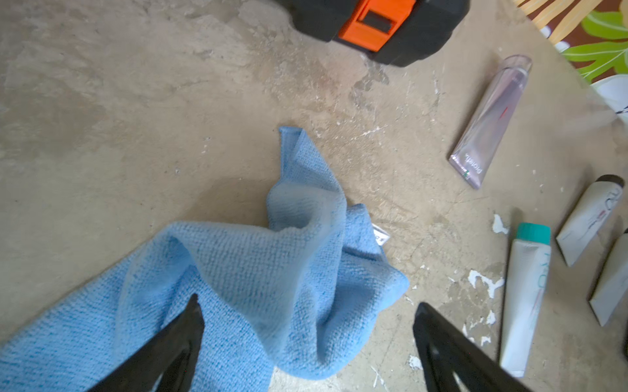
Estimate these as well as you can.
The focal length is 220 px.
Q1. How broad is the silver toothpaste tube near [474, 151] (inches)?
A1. Looks like 1.6 in.

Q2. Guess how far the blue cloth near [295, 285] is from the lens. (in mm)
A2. About 106 mm from the camera.

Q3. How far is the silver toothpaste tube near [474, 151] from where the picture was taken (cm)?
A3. Around 24.3 cm.

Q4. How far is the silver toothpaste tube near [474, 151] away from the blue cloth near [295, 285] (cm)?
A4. Approximately 24.8 cm.

